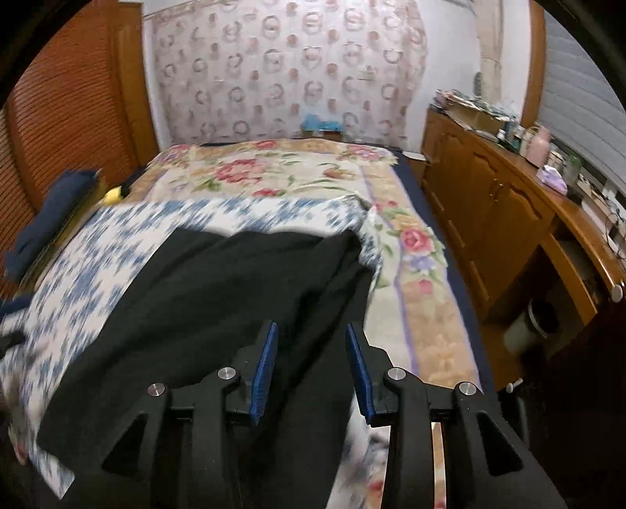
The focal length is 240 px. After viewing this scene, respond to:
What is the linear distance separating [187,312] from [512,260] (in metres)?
1.035

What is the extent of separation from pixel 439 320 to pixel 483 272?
0.740 m

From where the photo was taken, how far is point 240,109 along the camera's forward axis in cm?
151.7

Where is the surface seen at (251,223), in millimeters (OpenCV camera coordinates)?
(-65, -47, 254)

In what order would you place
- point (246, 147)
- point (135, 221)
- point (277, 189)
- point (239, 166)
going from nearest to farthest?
point (135, 221) < point (277, 189) < point (239, 166) < point (246, 147)

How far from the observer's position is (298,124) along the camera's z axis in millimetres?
1611

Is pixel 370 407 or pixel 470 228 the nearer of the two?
pixel 370 407

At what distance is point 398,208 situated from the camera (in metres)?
0.745

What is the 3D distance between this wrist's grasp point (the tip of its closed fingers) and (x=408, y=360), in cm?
30.8

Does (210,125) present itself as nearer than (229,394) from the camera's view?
No

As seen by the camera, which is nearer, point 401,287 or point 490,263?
point 401,287

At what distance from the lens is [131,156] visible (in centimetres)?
95.4

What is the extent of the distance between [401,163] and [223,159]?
87.4cm

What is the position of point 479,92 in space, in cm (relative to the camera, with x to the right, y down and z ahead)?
(114.0, -118.7, 102.9)

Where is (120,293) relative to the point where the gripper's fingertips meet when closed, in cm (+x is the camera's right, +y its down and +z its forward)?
(-18.3, -1.2, 4.9)

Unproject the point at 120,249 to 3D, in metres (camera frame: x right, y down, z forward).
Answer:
(-0.223, -0.020, 0.219)

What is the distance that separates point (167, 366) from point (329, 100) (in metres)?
1.851

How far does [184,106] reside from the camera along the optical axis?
4.739 feet

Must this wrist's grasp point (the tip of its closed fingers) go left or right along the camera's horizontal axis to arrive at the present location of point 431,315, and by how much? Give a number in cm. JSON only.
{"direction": "right", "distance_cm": 23.3}

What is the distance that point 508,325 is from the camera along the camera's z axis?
892mm

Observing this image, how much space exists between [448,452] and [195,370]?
12.8 centimetres

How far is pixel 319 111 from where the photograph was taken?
1526 millimetres

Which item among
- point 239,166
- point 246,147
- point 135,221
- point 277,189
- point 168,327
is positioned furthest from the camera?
point 246,147

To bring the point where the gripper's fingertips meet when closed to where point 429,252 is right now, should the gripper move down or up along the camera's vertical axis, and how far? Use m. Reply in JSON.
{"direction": "up", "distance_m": 0.075}

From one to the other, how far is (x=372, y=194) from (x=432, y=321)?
1.713ft

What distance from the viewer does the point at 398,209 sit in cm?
74.0

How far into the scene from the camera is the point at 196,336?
13.3 cm
